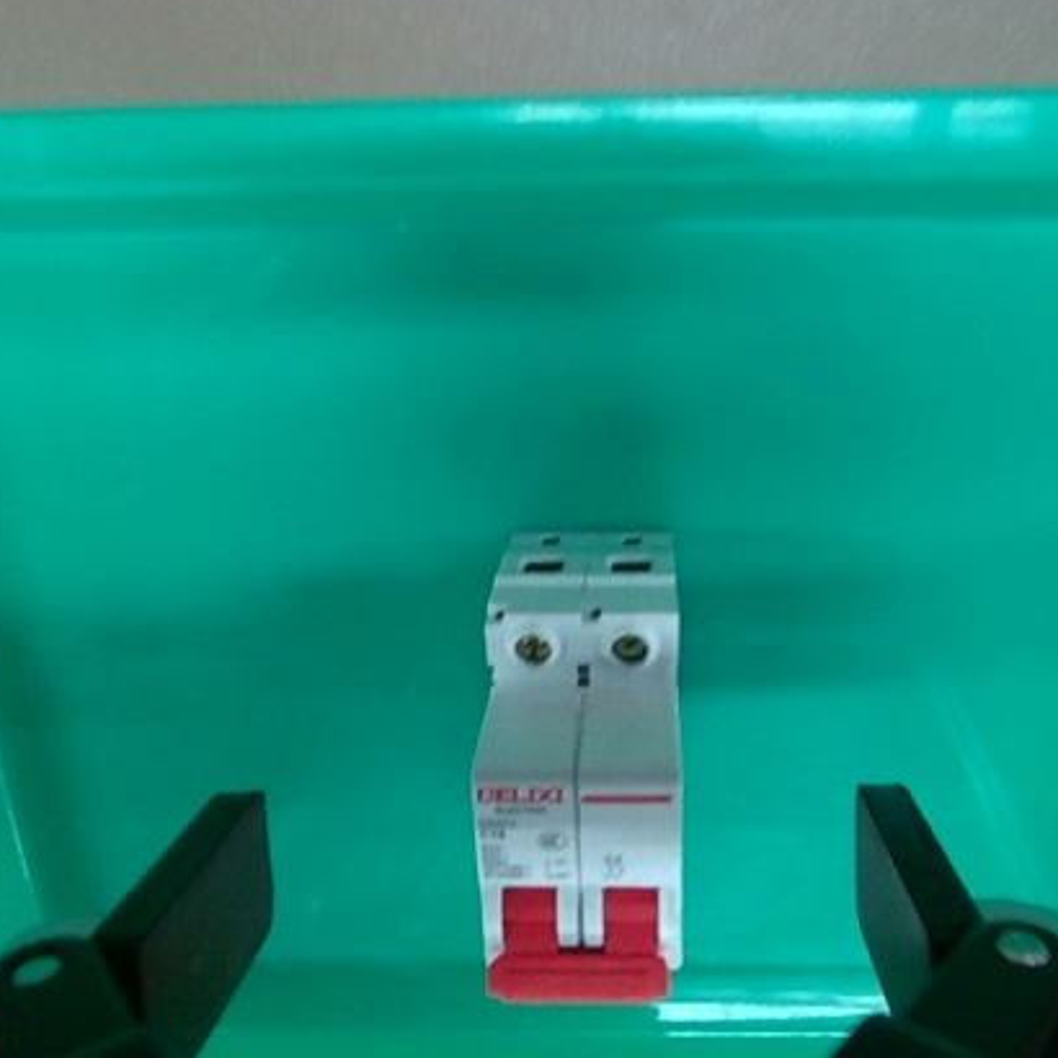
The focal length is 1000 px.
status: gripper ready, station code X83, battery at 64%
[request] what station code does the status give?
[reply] the station code is X83.
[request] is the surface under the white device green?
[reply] yes, it's green
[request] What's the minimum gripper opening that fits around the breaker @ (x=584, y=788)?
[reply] 34 mm wide.
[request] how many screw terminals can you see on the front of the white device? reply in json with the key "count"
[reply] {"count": 2}
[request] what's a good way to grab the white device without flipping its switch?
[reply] grip the white sides, avoid the red lever
